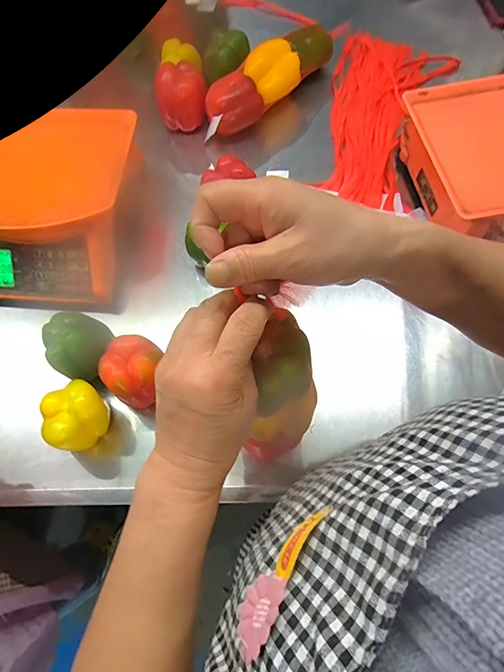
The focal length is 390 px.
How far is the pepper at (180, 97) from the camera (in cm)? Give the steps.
Endpoints: (181, 61), (181, 132)
True size ≈ 13.1 cm
Apparent size = 132 - 61 = 71 px
Distance = focal length * true size / apparent size = 390 * 13.1 / 71 = 72.0 cm
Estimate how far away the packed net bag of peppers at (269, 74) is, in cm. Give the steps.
Endpoints: (206, 137), (329, 34)
True size ≈ 30.0 cm
Apparent size = sqrt((329 - 206)^2 + (137 - 34)^2) = 160 px
Distance = focal length * true size / apparent size = 390 * 30.0 / 160 = 73.1 cm
